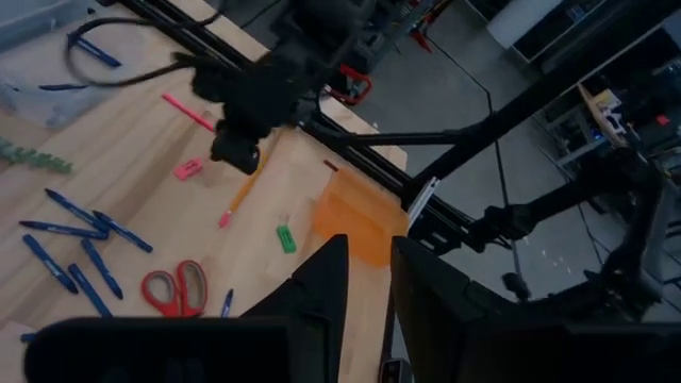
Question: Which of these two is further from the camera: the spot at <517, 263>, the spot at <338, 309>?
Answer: the spot at <517, 263>

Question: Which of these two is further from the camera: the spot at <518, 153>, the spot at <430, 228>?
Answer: the spot at <518, 153>

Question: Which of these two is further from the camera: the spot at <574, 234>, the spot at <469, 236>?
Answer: the spot at <574, 234>

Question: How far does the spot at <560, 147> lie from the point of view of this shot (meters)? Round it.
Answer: 5.5 meters

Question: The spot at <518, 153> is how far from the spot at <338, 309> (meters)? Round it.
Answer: 4.9 meters

